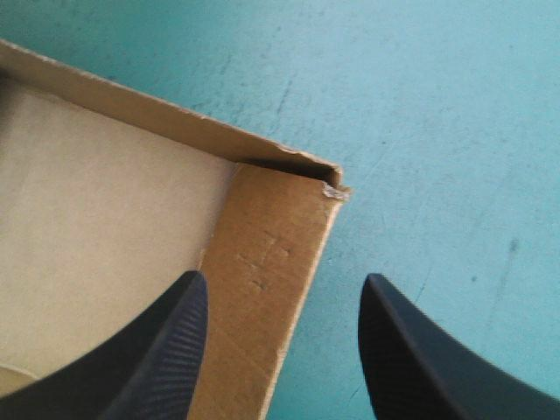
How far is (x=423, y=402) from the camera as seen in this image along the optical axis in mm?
74

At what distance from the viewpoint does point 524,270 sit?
1.012ft

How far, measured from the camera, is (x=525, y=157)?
1.026 feet

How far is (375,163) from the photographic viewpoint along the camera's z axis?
0.304m

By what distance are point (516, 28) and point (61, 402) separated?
1.176 feet

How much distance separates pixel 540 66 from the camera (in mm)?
317

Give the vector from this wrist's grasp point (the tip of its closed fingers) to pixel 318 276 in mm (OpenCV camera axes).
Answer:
(25, 28, 175)

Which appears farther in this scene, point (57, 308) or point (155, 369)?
point (57, 308)

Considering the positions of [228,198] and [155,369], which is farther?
[228,198]

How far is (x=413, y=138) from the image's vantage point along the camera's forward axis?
30.7 cm

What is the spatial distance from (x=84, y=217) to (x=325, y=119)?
173 millimetres

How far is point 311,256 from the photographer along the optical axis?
0.190 m

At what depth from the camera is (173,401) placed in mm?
90

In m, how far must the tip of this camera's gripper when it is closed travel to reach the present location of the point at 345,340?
0.193

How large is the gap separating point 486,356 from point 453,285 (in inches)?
2.11

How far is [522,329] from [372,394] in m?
0.252

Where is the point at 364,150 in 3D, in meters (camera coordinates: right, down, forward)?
(0.060, -0.028, 0.304)

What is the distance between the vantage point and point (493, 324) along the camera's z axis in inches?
12.01

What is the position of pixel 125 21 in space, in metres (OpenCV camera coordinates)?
(-0.105, -0.115, 0.298)

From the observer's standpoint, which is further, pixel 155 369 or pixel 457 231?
pixel 457 231

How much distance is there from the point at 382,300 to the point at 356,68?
236 millimetres

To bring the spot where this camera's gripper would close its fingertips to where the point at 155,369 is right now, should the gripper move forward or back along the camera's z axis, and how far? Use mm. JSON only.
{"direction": "back", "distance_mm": 46}

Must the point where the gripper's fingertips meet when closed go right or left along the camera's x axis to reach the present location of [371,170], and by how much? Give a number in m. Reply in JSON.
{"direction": "right", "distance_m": 0.064}

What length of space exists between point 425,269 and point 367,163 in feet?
0.277

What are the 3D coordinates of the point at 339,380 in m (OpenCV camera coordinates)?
(0.041, 0.129, 0.295)
